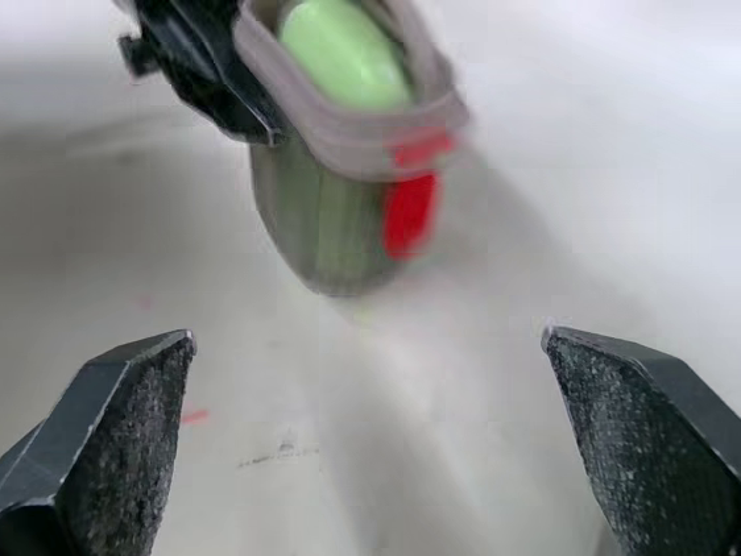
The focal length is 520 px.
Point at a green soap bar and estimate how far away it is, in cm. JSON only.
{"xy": [343, 52], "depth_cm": 12.9}
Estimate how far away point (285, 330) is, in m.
0.184
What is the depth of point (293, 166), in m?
0.147
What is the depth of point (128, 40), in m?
0.185
